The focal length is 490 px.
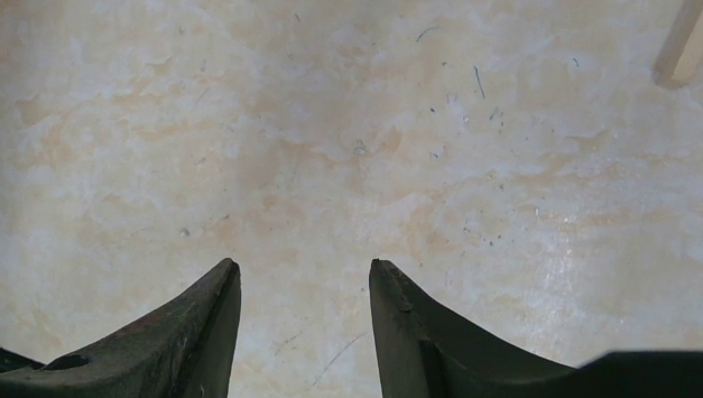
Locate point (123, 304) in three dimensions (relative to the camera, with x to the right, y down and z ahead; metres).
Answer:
(-0.212, 0.098, 0.436)

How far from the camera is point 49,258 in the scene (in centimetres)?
45.0

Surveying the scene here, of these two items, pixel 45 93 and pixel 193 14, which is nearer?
pixel 193 14

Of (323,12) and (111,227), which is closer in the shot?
(323,12)

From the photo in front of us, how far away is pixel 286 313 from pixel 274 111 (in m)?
0.169

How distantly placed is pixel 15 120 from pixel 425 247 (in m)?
0.410

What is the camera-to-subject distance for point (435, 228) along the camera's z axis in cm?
37.7

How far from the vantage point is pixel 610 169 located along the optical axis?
13.84 inches

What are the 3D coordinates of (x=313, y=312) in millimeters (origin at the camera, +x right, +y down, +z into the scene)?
(-32, 93, 399)

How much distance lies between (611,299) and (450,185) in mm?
139

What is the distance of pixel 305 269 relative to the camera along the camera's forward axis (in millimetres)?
399

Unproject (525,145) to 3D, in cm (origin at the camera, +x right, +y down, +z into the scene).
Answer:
(12.6, -3.9, 36.2)

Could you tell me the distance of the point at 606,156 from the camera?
35.2cm

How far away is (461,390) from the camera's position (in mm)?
65

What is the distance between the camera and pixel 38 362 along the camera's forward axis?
18.04 inches

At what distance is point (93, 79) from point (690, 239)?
1.633 ft

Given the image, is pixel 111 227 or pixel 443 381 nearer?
pixel 443 381

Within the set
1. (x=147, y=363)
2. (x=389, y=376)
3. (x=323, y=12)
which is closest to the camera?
(x=147, y=363)

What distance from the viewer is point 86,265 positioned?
44.2 centimetres

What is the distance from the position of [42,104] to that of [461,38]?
388mm

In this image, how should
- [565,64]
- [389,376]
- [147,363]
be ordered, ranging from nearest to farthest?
1. [147,363]
2. [389,376]
3. [565,64]

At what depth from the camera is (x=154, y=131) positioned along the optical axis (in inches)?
16.61

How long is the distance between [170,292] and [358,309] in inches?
6.72
